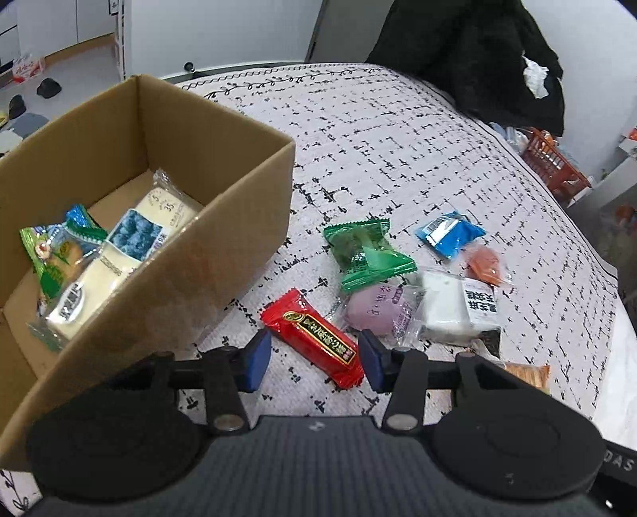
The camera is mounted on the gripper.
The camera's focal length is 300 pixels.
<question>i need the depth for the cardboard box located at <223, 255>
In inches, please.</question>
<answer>5.0 inches</answer>
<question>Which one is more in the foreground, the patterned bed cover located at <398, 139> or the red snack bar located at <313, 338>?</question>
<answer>the red snack bar</answer>
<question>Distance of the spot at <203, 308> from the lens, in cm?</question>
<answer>13.6 centimetres</answer>
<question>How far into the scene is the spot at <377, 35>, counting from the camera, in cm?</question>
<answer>95.0 centimetres</answer>
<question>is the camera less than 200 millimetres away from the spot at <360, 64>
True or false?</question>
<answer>false</answer>
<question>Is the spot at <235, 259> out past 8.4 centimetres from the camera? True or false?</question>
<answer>true</answer>
